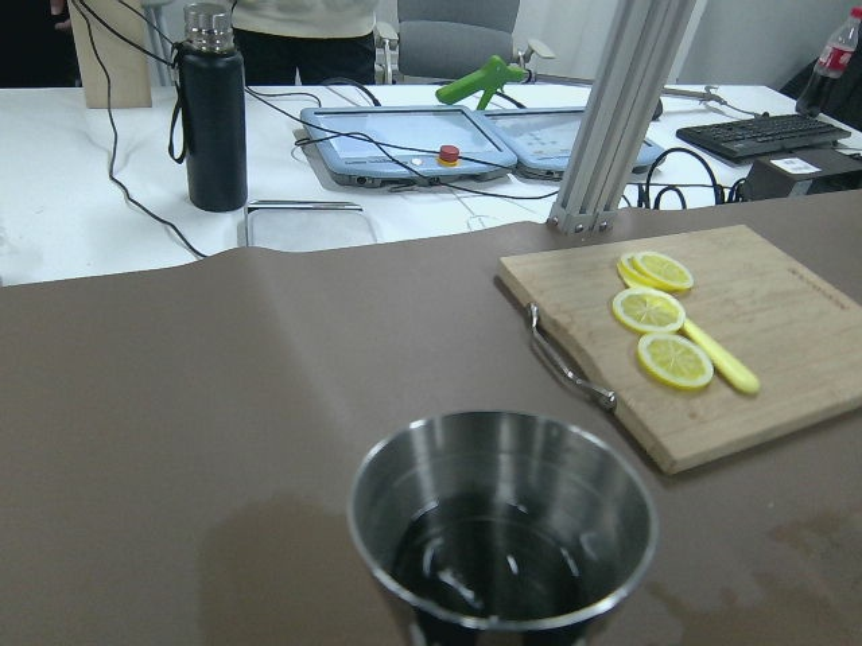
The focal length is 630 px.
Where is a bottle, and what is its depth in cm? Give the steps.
Pixel: (208, 57)
Edge pixels: (182, 108), (244, 105)
Size in pixels = √((244 - 182)² + (108 - 105)²) = 62 px
Real size ≈ 6.7 cm
Depth = focal length × real size / size in pixels = 630 × 6.7 / 62 = 68.1 cm
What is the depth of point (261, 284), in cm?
50.5
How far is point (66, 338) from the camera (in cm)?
42.8
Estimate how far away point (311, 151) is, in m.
0.951
